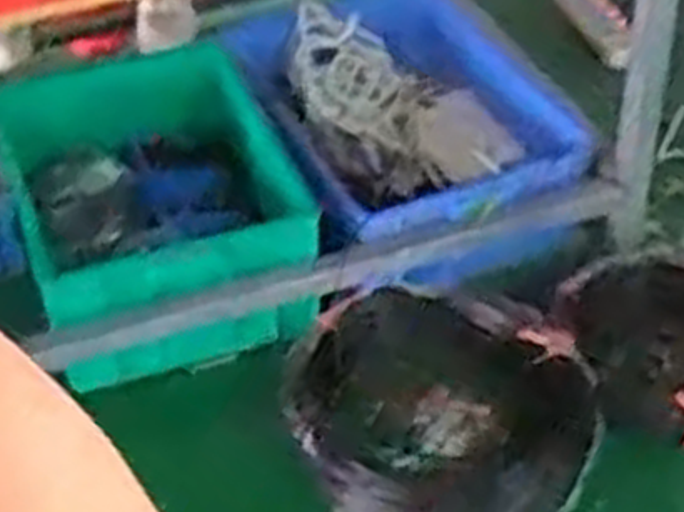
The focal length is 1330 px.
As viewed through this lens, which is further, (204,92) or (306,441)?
(204,92)

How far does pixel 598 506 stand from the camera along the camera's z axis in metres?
1.745

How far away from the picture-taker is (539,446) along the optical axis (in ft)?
5.990

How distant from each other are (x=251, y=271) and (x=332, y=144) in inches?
15.39

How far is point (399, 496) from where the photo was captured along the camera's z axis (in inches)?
67.83

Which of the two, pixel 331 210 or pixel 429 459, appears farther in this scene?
pixel 331 210

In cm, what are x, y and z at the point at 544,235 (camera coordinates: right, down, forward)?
(30.5, -2.9, 203.3)

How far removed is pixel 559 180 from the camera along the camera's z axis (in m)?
2.052

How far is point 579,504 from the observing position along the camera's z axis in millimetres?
1762

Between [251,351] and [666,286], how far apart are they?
0.620 m

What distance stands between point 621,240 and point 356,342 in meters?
0.457

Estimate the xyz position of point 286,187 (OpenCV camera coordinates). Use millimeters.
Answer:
(-87, -106, 2076)

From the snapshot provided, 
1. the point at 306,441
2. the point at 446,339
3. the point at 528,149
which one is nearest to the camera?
the point at 306,441

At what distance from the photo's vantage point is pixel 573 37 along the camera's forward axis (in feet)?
8.598

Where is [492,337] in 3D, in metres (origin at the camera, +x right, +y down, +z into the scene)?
(0.218, 0.118, 1.931)

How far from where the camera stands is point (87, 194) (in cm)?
214.7

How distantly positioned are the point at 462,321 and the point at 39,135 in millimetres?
780

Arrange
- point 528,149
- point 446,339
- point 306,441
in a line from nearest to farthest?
point 306,441 → point 446,339 → point 528,149

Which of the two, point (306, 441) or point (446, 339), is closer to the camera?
point (306, 441)

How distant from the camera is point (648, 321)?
6.264ft

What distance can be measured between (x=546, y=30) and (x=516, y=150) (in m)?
0.541

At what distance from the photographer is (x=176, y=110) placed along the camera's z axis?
2.246 metres

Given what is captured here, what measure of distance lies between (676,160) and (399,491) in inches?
32.39
